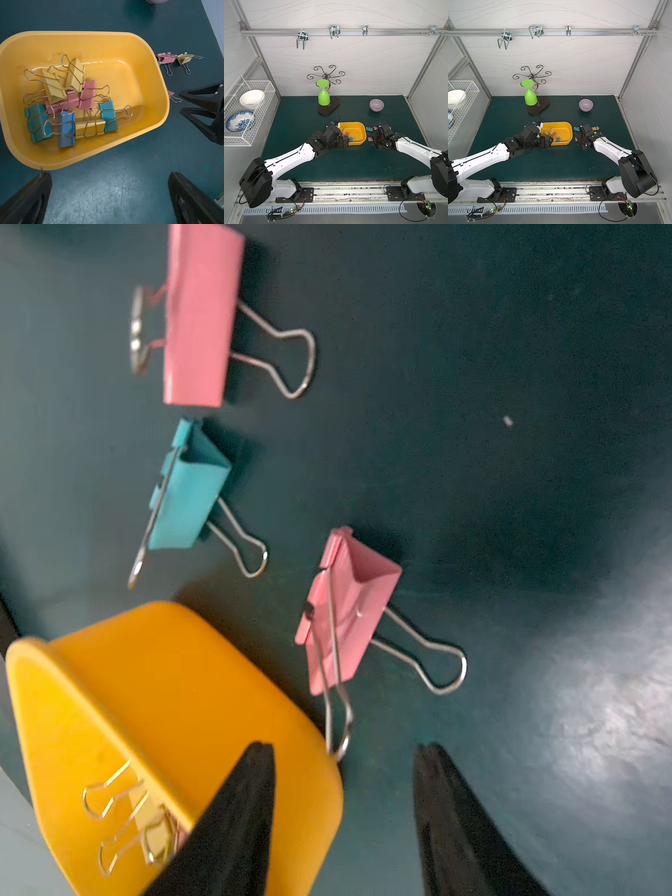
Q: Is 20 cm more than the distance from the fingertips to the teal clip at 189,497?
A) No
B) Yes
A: B)
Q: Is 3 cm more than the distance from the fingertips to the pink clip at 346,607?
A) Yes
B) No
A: B)
